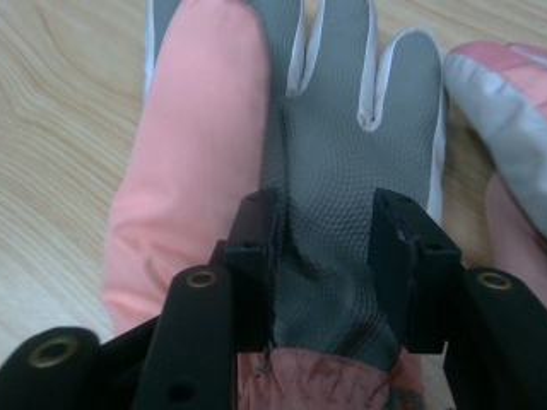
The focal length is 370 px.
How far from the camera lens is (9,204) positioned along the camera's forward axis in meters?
0.147

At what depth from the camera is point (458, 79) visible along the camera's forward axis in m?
0.109

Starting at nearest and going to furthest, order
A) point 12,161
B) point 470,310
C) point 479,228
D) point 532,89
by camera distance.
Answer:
point 470,310 → point 532,89 → point 479,228 → point 12,161

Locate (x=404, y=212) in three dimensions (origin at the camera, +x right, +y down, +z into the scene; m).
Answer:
(0.030, 0.002, 0.083)

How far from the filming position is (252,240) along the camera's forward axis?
3.00 inches

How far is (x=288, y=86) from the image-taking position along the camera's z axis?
0.133 meters

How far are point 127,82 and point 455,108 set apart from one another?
0.141 metres

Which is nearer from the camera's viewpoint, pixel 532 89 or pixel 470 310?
pixel 470 310

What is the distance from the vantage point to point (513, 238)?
0.087 meters

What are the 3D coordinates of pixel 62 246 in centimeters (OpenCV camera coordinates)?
(-7.7, 1.5, 13.8)

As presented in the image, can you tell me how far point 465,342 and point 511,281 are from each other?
14mm

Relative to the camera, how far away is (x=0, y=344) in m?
0.127

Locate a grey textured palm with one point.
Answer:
[337,110]

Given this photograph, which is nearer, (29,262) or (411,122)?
(411,122)

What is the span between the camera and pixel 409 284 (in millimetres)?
71

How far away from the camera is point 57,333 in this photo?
59mm
